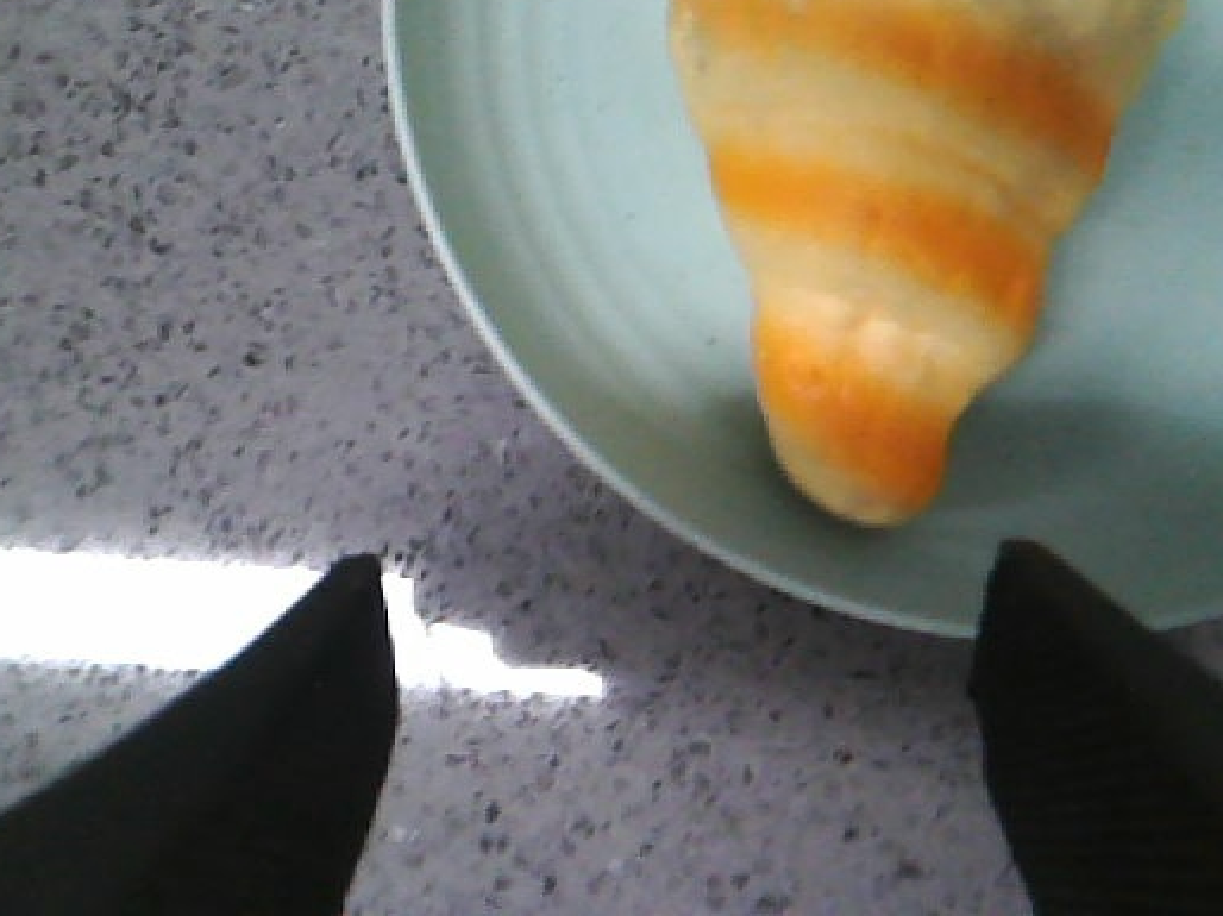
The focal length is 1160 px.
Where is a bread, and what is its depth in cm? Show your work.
Pixel: (919, 132)
Endpoints: (710, 171), (1143, 81)
Span in pixels = sqrt((1143 - 710)^2 + (171 - 81)^2) = 442 px
Physical span ≈ 6.8 cm
Depth = focal length * physical span / span in pixels = 1160 * 6.8 / 442 = 17.8 cm
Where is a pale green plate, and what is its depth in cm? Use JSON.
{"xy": [553, 284], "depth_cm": 19.6}
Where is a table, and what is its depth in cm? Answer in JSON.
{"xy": [148, 607], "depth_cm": 20.1}
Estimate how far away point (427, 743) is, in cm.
20.0
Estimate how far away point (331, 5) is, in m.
0.211
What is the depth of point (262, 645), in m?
0.094
